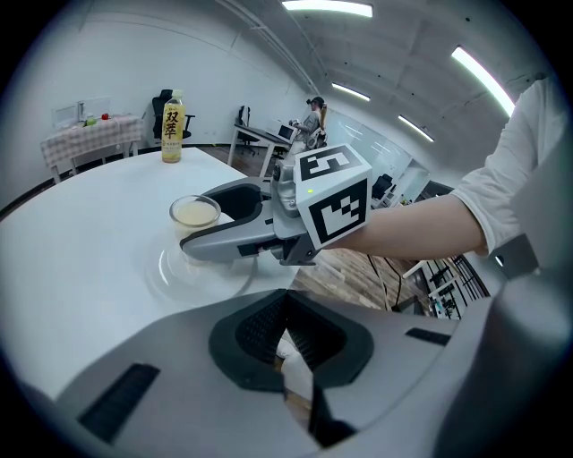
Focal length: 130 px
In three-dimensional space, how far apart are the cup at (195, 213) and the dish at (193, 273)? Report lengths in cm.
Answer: 8.3
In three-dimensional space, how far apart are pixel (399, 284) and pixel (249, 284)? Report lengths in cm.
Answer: 225.0
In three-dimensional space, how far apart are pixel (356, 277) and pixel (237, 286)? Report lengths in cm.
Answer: 151.9
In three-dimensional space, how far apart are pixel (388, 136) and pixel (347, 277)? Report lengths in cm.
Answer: 466.3
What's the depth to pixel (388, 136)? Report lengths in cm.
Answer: 319.1
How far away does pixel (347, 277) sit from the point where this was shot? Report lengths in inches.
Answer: 51.1
